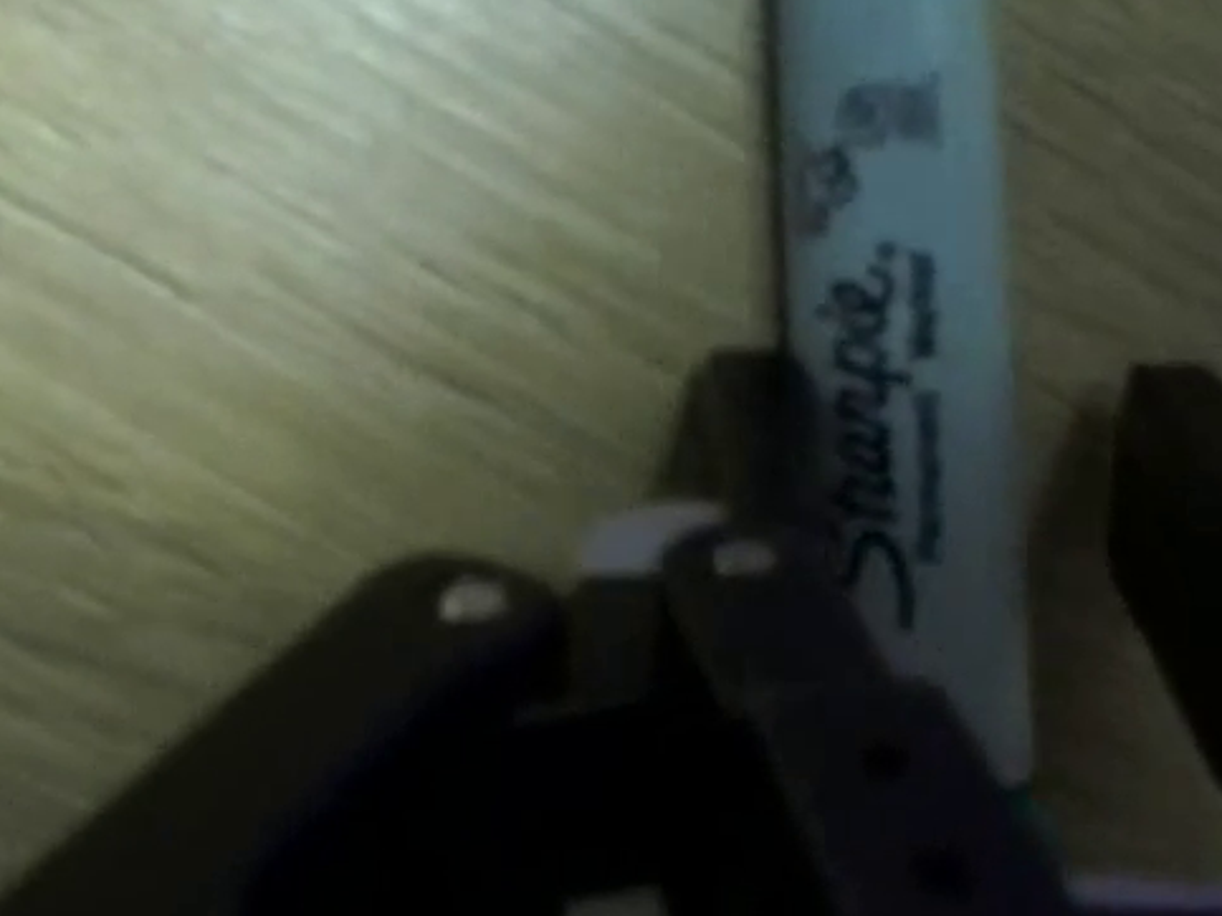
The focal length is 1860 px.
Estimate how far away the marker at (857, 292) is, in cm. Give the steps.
Physical size ~ 2.0 cm
Opposite edges: (772, 298), (1007, 283)
Apparent size = sqrt((1007 - 772)**2 + (298 - 283)**2) = 235 px
Depth = focal length * physical size / apparent size = 1860 * 2.0 / 235 = 15.8 cm
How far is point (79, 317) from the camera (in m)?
0.168
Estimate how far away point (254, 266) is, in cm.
17.0
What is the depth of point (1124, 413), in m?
0.173
